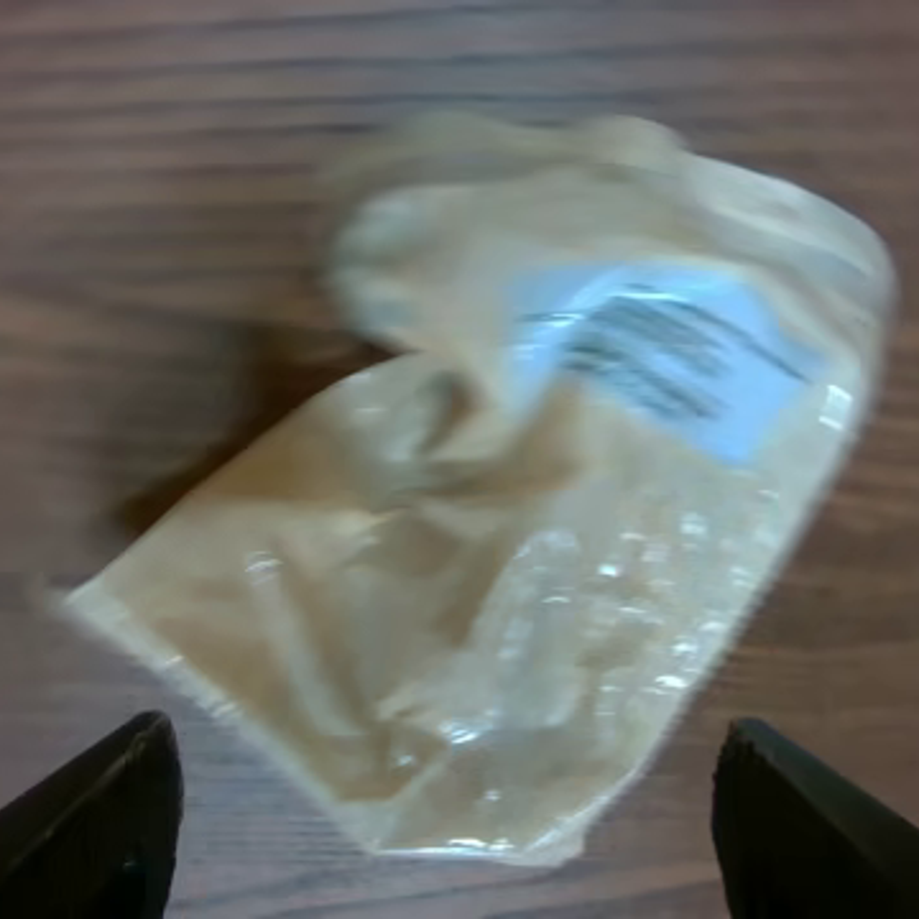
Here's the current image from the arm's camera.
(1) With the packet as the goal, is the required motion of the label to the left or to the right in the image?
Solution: Left.
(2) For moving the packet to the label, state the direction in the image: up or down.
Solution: Up.
